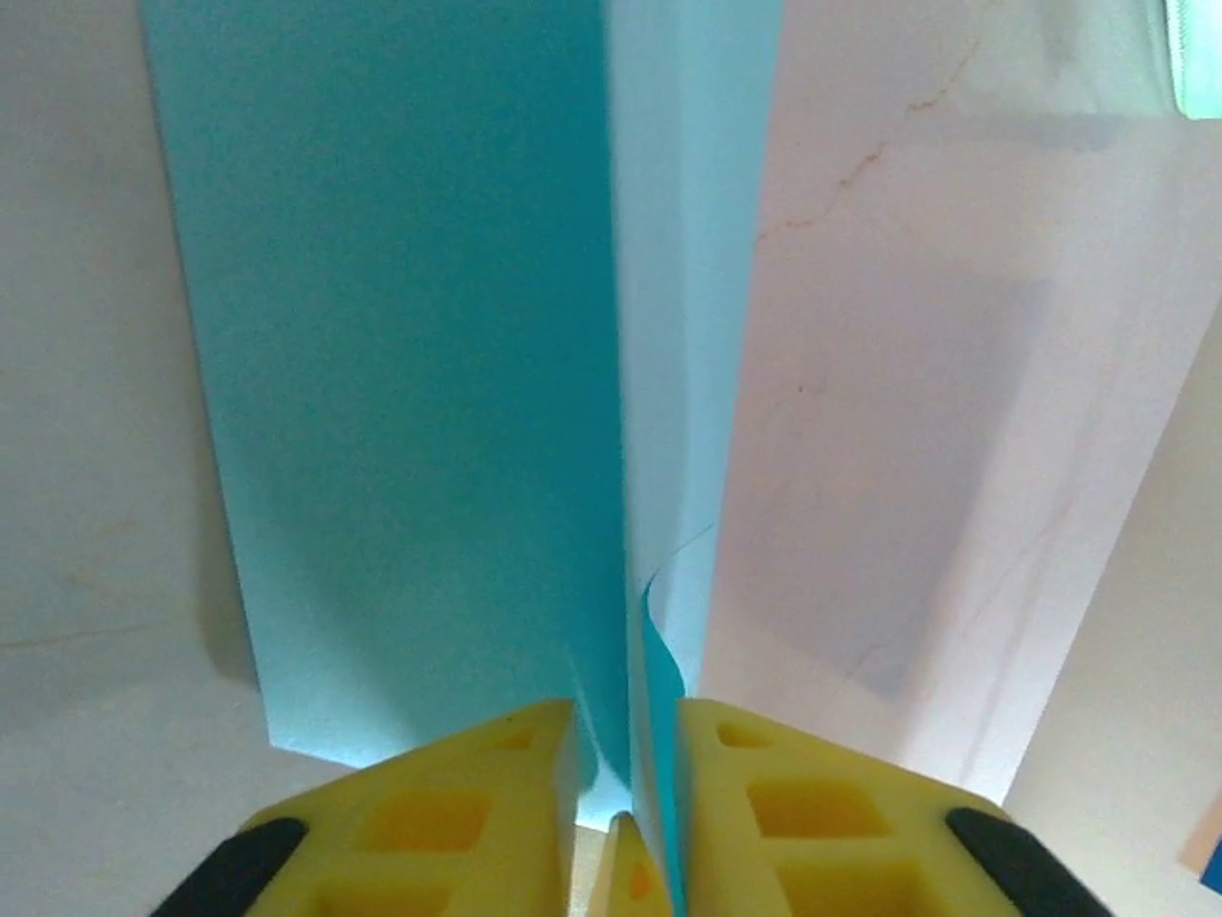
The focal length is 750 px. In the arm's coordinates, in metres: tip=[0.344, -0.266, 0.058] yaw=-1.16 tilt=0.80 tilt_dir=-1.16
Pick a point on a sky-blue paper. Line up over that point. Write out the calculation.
Sky-blue paper: at (464, 220)
Going straight down, the gripper lands at: (451, 610)
Error right in the picture ≈ 0.009 m
Error up in the picture ≈ 0.057 m
Picture right, in the arm's axes = (cos(yaw), sin(yaw)) = (cos(-1.16), sin(-1.16)) = (0.399, -0.917)
Picture up, in the arm's axes = (-sin(yaw), cos(yaw)) = (0.917, 0.399)
Move = error right × picture right + error up × picture up = 0.009 × (0.399, -0.917) + 0.057 × (0.917, 0.399) = (0.056, 0.014) m
Target = tip + move = (0.344, -0.266) + (0.056, 0.014) = (0.400, -0.252) m
Length of the move = √(0.056² + 0.014²) = 0.058 m
Lined up before moving (within 0.02 m)? 0.058 ≥ 0.02, so no
